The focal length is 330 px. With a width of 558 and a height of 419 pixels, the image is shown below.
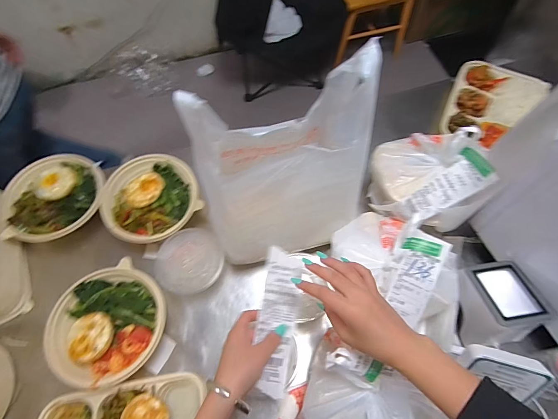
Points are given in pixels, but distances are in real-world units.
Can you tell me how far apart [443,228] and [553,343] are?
23.3cm

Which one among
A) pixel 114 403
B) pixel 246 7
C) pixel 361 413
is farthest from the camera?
pixel 246 7

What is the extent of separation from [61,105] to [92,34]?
0.371 metres

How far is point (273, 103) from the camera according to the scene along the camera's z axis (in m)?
1.692

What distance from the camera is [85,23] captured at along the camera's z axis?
150.0 cm

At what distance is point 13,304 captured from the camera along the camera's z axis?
558 mm

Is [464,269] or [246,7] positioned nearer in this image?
[464,269]

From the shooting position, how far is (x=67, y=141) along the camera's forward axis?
119.6cm

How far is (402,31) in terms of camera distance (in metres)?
1.579

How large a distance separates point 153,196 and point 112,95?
126.6cm

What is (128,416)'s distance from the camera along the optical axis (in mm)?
470

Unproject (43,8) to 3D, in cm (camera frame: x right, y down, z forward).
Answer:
(-102.7, -87.5, 141.9)

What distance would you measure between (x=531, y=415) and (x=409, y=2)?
1657mm

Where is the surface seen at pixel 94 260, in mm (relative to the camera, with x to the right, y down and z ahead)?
(-381, 106, 671)

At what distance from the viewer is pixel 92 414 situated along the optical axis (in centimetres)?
48.2

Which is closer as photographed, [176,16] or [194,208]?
[194,208]

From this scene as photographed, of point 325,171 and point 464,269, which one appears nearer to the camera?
point 325,171

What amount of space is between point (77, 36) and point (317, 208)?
5.420 feet

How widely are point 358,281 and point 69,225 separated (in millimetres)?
507

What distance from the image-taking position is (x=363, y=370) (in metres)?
0.407

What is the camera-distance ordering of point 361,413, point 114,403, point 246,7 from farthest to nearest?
point 246,7 → point 114,403 → point 361,413

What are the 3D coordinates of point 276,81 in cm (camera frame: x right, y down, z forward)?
(-1.4, -64.2, 163.4)

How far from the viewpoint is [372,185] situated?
24.56 inches
